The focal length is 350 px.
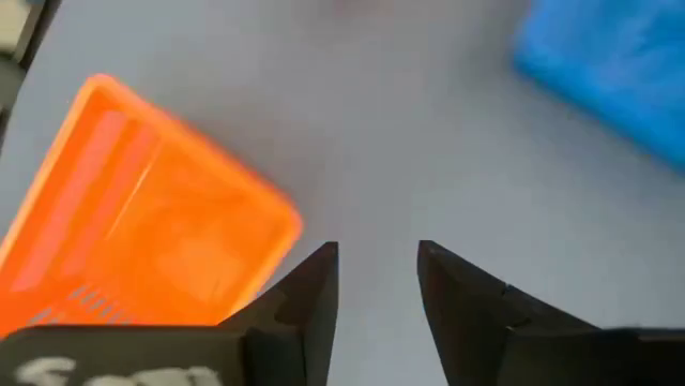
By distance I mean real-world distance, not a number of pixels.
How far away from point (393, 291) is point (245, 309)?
149mm

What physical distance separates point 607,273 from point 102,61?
11.96 inches

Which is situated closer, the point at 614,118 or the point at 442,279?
the point at 442,279

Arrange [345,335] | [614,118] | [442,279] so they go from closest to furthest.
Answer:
[442,279]
[614,118]
[345,335]

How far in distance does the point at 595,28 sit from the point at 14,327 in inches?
13.40

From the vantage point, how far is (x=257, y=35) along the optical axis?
182 millimetres

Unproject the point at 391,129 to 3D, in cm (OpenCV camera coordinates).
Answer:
(2.6, -3.5, 18.5)

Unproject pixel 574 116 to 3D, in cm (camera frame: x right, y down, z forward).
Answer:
(11.9, -4.0, 17.7)

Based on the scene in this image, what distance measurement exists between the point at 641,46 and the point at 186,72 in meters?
0.231

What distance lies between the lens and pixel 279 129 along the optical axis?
19.0 centimetres

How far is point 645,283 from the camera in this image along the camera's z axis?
18.9 cm

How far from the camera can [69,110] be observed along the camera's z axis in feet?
0.644

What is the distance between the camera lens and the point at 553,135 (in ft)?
0.590

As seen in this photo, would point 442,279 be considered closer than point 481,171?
Yes

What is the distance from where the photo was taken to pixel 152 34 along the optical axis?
0.609 feet

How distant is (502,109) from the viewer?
17.9cm

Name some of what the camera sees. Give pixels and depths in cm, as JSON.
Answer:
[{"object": "red basket", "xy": [139, 224], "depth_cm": 20.5}, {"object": "blue basket", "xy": [610, 64], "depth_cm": 16.8}]

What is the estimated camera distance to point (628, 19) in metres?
0.165
